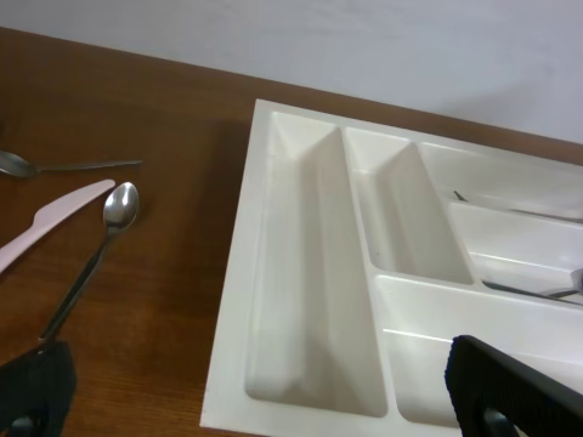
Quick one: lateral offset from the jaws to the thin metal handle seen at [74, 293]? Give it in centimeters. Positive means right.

-12.5

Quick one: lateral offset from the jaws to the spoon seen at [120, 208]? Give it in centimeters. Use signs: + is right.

-11.1

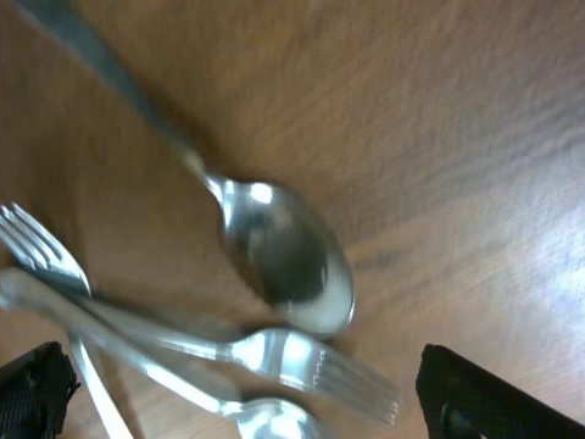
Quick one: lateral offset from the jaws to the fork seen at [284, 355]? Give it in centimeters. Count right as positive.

1.9

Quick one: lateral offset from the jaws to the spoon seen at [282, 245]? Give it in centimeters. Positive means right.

1.7

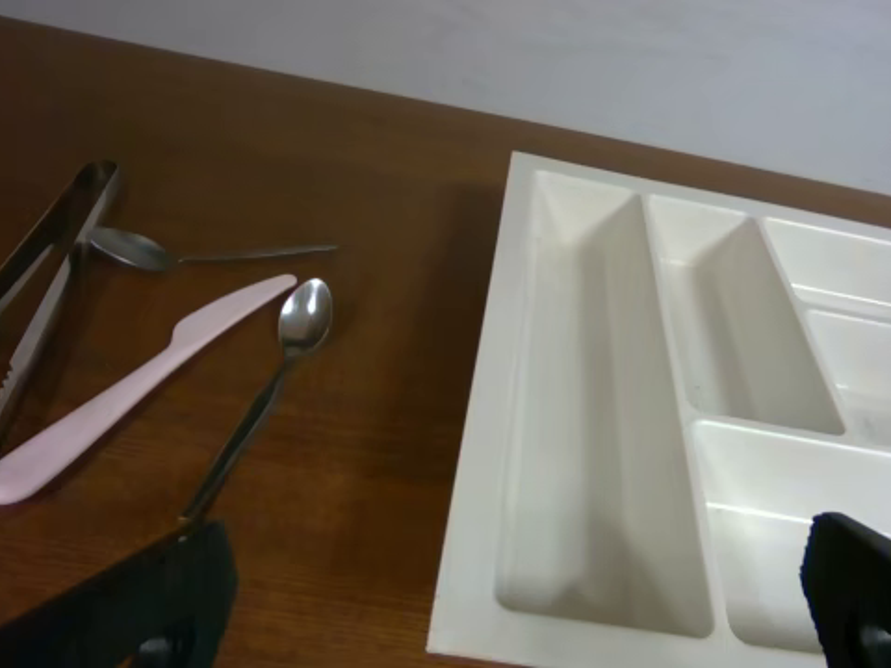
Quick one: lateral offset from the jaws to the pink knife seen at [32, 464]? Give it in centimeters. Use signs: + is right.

-19.0

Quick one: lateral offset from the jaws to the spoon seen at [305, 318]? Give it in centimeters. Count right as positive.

-11.1

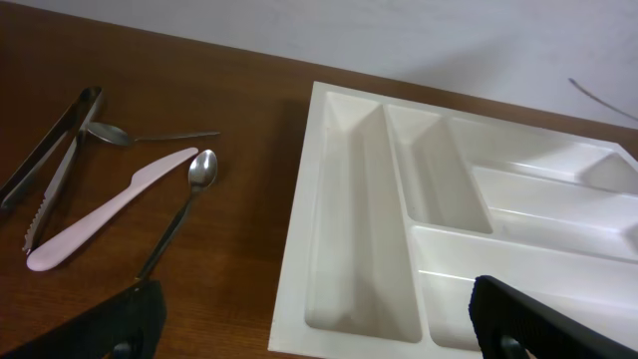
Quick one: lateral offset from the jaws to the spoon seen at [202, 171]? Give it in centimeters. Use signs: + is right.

-11.1

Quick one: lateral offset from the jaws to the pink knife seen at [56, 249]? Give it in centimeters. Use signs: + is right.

-19.0

